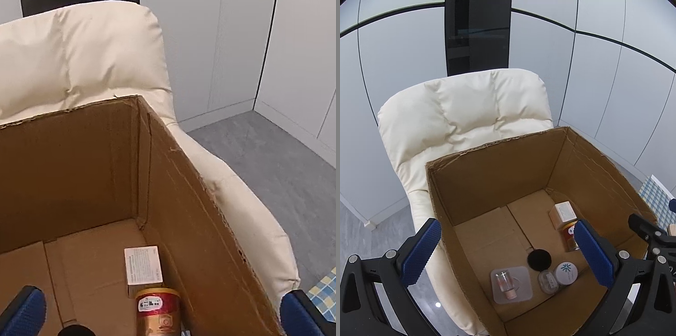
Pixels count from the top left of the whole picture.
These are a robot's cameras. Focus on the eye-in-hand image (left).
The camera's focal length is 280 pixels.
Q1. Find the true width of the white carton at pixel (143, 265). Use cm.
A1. ~4.3 cm

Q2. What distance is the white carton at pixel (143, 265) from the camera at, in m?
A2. ~0.342 m

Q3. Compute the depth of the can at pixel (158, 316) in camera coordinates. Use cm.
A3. ~30.2 cm

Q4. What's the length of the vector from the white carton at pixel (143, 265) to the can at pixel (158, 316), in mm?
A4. ~69 mm

